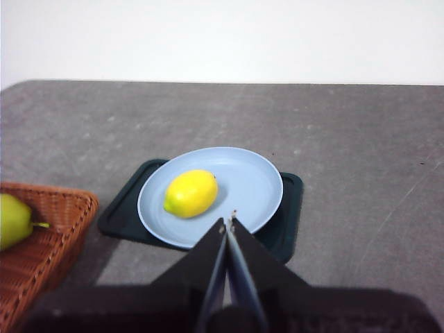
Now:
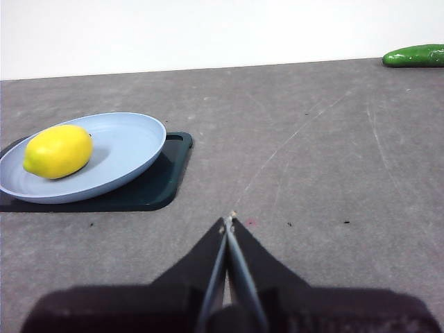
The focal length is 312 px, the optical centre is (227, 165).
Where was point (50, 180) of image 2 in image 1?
[183, 218]
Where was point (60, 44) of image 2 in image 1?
[170, 53]
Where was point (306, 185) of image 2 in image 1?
[426, 264]
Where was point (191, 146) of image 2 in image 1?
[301, 192]
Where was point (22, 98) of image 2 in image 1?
[137, 107]
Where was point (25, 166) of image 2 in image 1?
[165, 207]
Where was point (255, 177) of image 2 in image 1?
[371, 243]
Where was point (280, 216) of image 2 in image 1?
hidden
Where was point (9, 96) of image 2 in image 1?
[125, 102]
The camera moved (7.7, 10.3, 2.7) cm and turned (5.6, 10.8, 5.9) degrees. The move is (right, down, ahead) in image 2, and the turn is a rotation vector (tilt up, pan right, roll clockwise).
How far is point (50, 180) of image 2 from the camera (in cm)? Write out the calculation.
Same point in image 1: (183, 218)
Lens distortion: small
Without the rotation = (183, 218) rotated by (-5.6, -10.8, -5.9) degrees = (127, 261)
Shift in y = 261 − 180 = 81 px
Pixels from centre = 261 − 165 = 96 px
Depth = (focal length × move down − pixels from centre × move ahead) / shift = (312 × 10.3 − 96 × 2.7) / 81 = (3213.6 − 259.2) / 81 = 2954.4 / 81 = 36.5 cm
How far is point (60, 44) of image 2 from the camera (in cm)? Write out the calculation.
Same point in image 1: (170, 53)
Lens distortion: small
Without the rotation = (170, 53) rotated by (-5.6, -10.8, -5.9) degrees = (99, 91)
Shift in y = 91 − 44 = 47 px
Pixels from centre = 91 − 165 = -74 px
Depth = (focal length × move down − pixels from centre × move ahead) / shift = (312 × 10.3 − (-74) × 2.7) / 47 = (3213.6 − (-199.8)) / 47 = 3413.4 / 47 = 72.6 cm
